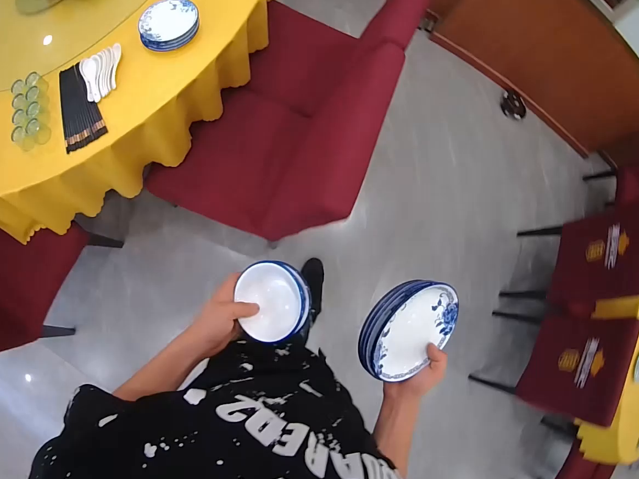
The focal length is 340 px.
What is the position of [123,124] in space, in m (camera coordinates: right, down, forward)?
(-0.464, -0.266, 0.675)

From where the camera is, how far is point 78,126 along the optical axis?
0.647 meters

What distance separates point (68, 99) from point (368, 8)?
6.285ft

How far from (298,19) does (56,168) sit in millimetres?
980

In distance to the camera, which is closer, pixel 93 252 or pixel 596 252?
pixel 596 252

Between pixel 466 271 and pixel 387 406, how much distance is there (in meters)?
1.349

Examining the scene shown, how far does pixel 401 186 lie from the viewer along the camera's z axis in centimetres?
163.9

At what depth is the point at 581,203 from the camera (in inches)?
78.28

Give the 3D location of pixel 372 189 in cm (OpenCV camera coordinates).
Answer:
(25.4, -23.9, 161.3)

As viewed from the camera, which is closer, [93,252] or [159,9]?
[159,9]

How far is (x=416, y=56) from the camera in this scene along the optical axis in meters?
1.702

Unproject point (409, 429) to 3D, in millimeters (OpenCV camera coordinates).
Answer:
(144, 304, 465)

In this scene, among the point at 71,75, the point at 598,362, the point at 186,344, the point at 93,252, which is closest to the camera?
the point at 186,344

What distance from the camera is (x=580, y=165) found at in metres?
1.949

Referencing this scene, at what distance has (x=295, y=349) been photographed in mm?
574

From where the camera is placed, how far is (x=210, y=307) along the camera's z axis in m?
0.427

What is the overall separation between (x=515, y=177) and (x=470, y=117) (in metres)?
0.458

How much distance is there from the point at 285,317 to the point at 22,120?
0.795 m

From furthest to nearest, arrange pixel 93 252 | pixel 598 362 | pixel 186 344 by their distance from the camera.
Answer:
pixel 93 252
pixel 598 362
pixel 186 344

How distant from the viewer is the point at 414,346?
0.472 metres

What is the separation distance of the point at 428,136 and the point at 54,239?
1788mm

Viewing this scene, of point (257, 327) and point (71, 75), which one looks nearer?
point (257, 327)

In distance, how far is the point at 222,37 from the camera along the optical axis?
0.743 meters
